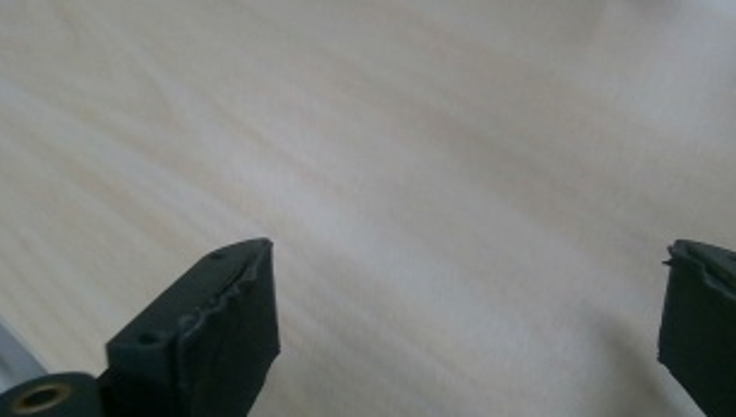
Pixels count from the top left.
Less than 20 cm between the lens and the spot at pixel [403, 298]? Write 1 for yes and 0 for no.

1

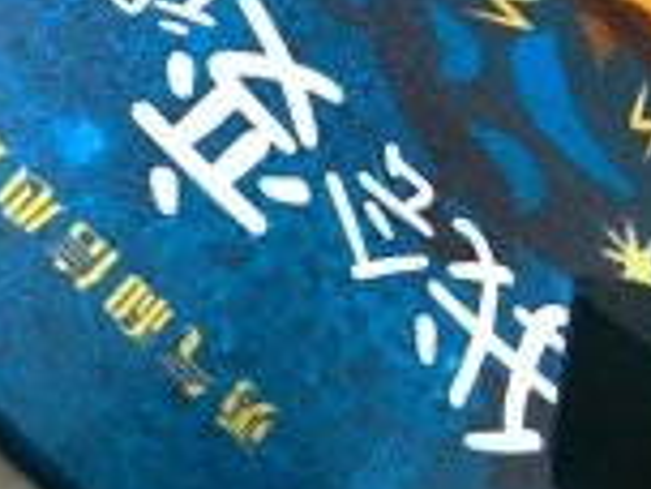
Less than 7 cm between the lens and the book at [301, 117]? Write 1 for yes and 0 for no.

0

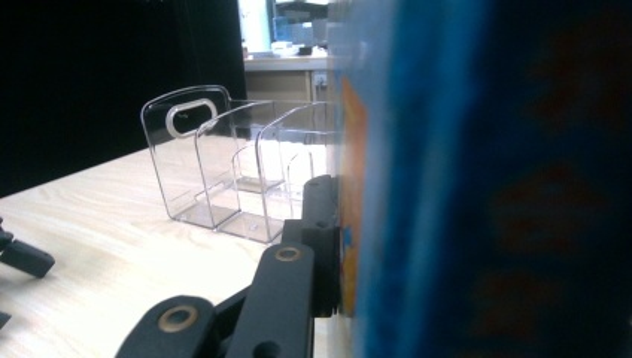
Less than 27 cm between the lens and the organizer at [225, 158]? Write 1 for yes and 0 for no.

0

